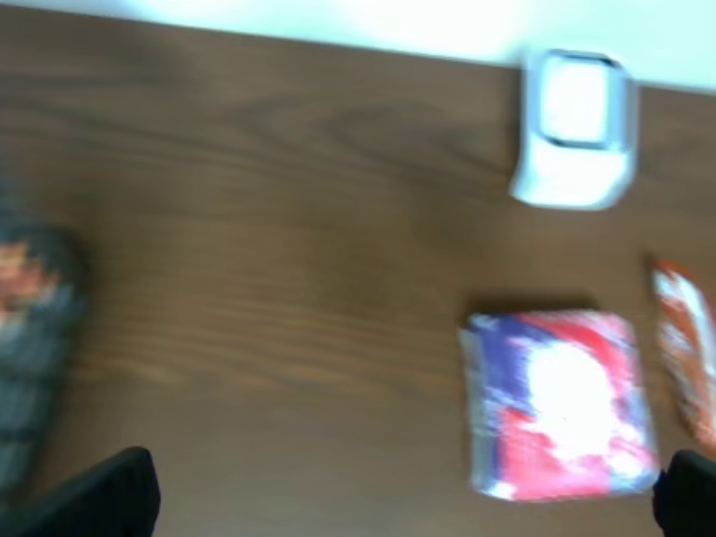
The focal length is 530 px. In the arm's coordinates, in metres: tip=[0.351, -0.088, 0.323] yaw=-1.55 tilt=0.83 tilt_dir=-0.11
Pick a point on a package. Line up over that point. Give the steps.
Package: at (560, 440)
Going straight down, the gripper lands at: (340, 489)
Offset right in the picture ≈ 0.155 m
Offset up in the picture ≈ 0.034 m
Picture right, in the arm's axes = (cos(yaw), sin(yaw)) = (cos(-1.55), sin(-1.55)) = (0.021, -1.000)
Picture up, in the arm's axes = (-sin(yaw), cos(yaw)) = (1.000, 0.021)
Move = offset right · picture right + offset up · picture up = 0.155 · (0.021, -1.000) + 0.034 · (1.000, 0.021) = (0.037, -0.154) m
New position = tip + move = (0.351, -0.088) + (0.037, -0.154) = (0.388, -0.242) m
Length of the move = √(0.037² + (-0.154)²) = 0.158 m
Lined up already (within 0.02 m)? 0.158 ≥ 0.02, so no
